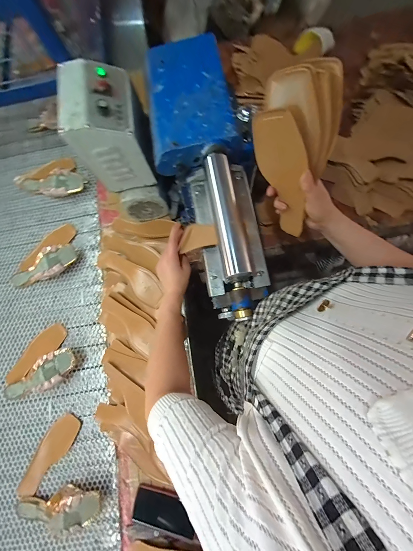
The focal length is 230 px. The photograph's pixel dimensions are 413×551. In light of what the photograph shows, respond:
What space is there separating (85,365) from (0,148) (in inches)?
34.65

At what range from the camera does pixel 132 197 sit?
0.634 meters

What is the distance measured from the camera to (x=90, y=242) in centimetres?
77.6

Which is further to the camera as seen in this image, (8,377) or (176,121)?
(8,377)

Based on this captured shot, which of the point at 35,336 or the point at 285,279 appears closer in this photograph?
the point at 35,336

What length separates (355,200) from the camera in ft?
2.411

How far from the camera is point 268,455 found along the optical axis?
0.170 metres

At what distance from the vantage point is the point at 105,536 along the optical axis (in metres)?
0.612

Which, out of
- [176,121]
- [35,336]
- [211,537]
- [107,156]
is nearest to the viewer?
[211,537]

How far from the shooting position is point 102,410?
0.613 metres

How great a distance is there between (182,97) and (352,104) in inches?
24.22

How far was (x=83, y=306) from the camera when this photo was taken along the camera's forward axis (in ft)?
2.418

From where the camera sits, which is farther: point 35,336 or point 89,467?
point 35,336

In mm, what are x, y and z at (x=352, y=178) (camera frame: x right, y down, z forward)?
(455, -301, 704)

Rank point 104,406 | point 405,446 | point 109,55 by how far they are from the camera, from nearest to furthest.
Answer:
point 405,446
point 104,406
point 109,55

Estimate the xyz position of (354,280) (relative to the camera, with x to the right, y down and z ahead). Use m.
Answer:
(0.180, 0.006, 0.276)

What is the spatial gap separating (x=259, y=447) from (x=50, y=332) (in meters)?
0.767

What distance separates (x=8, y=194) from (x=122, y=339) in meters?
0.713

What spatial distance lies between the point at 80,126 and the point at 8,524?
1.036 meters

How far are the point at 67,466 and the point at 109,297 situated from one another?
1.605 feet

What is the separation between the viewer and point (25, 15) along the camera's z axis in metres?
0.475

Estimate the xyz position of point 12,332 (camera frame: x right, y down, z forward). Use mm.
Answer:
(-626, 184, 731)

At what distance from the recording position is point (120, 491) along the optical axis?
60.1 centimetres
